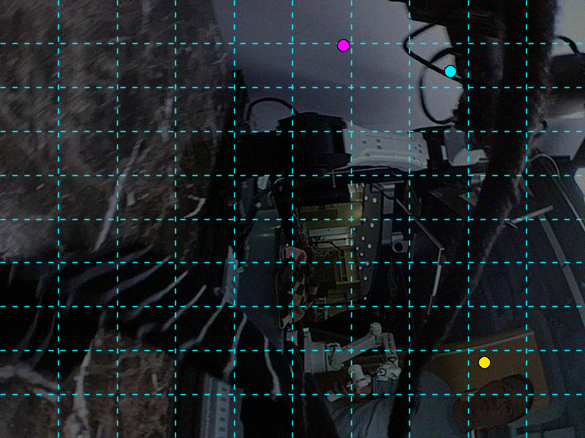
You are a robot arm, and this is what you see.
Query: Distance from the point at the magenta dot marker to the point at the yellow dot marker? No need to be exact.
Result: About 265 centimetres.
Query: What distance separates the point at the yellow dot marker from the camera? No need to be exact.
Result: About 205 centimetres.
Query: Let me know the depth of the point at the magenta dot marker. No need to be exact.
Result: About 51 centimetres.
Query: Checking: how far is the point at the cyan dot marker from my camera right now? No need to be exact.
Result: About 54 centimetres.
